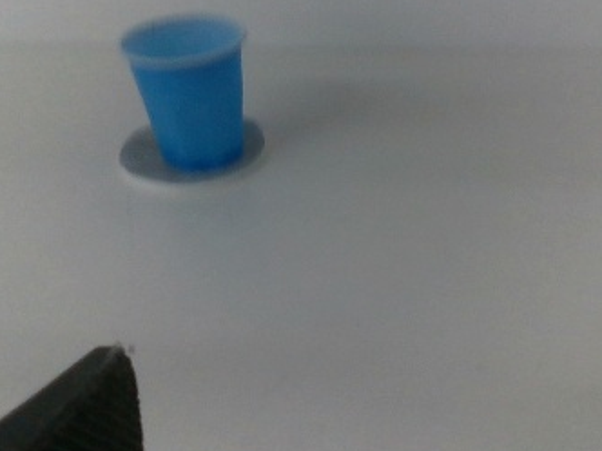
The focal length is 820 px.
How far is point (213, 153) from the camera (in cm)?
48.0
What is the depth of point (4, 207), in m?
0.467
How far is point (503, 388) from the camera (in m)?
0.331
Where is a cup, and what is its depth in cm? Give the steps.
Position in the image: (205, 136)
Opposite edges: (184, 15), (184, 171)
Size in the image = 171 − 15 = 156 px
Actual size ≈ 9.3 cm
Depth = focal length × actual size / size in the image = 820 × 9.3 / 156 = 48.9 cm
